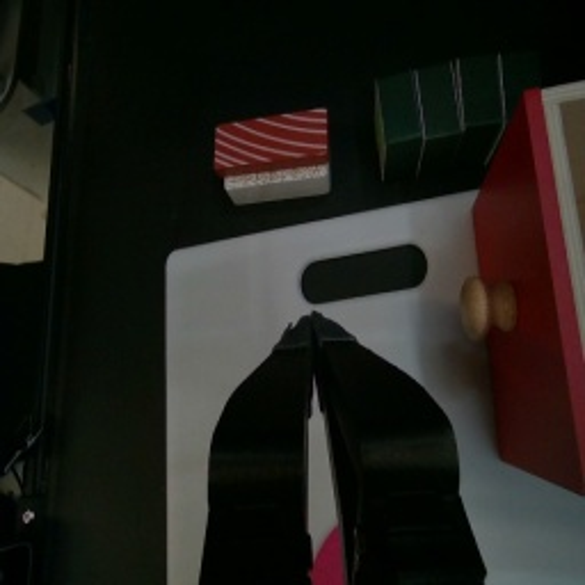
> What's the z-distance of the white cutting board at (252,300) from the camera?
23.7 cm.
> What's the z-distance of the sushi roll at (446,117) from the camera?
19.7 cm.
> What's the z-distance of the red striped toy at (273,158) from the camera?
22.0 cm.
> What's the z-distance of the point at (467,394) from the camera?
19.9 cm.
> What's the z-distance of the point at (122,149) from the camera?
28.7 cm.
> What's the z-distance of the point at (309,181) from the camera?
23.1 cm.
